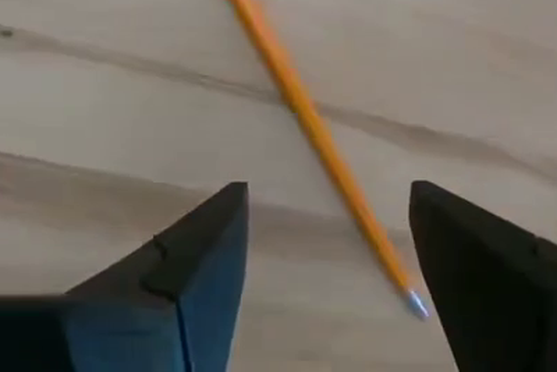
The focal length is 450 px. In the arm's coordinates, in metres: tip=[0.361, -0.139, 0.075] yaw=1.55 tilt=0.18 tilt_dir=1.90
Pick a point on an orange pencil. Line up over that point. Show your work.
Orange pencil: at (301, 109)
Spot straight below the gripper: (283, 116)
Offset right in the picture ≈ 0.007 m
Offset up in the picture ≈ 0.003 m
Picture right, in the arm's axes = (cos(yaw), sin(yaw)) = (cos(1.55), sin(1.55)) = (0.021, 1.000)
Picture up, in the arm's axes = (-sin(yaw), cos(yaw)) = (-1.000, 0.021)
Move = offset right * picture right + offset up * picture up = 0.007 * (0.021, 1.000) + 0.003 * (-1.000, 0.021) = (-0.003, 0.007) m
Target = tip + move = (0.361, -0.139) + (-0.003, 0.007) = (0.358, -0.132) m
Distance to move = sqrt((-0.003)^2 + 0.007^2) = 0.008 m
Lined up already (within 0.02 m)? 0.008 < 0.02, so yes
